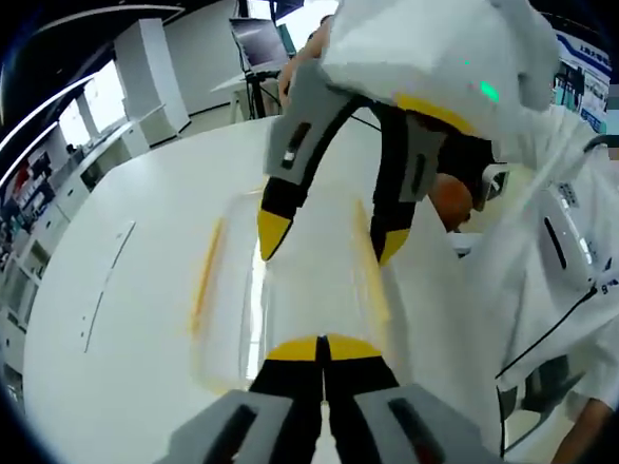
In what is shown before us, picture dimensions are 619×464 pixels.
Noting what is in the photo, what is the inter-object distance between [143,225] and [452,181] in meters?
0.916

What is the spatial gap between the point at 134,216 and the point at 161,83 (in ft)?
13.467

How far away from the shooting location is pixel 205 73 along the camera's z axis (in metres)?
3.194

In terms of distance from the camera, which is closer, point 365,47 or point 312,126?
point 365,47

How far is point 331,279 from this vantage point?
0.242 metres

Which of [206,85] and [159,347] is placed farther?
[206,85]

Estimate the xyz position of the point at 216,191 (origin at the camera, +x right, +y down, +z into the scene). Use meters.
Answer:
(-0.178, -0.077, 0.395)

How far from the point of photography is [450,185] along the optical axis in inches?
25.95

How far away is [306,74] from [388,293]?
0.211 metres

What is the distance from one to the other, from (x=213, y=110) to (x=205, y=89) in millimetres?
569

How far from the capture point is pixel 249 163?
44.6 cm

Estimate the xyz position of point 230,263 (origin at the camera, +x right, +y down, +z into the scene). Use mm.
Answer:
(-104, 40, 277)

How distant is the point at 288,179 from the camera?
118 mm

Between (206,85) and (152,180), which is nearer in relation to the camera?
(152,180)

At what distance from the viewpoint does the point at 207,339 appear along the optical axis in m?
0.208

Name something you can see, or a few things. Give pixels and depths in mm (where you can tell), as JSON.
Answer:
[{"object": "white round worktop", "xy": [134, 296], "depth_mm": 255}, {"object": "white coat", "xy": [526, 270]}]

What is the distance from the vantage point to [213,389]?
0.554 feet

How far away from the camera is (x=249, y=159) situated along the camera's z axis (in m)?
0.458
